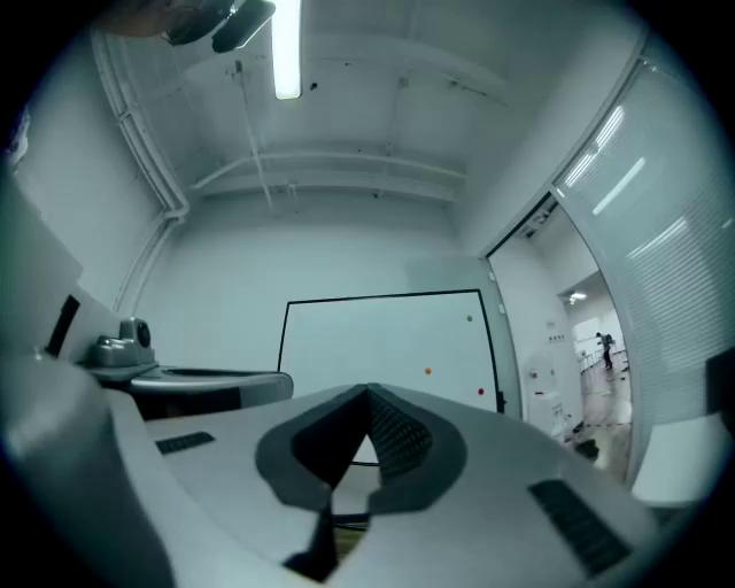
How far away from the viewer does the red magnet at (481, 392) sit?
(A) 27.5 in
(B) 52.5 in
A
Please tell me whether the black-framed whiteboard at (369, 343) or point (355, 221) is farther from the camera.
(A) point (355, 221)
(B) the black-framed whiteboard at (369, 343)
A
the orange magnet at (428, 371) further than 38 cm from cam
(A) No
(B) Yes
B
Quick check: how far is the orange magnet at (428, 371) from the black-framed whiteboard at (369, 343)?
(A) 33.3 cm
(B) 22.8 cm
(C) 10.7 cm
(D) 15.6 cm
A
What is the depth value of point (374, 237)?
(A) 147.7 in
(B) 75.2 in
B
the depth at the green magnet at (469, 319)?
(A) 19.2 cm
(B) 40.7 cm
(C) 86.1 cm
C
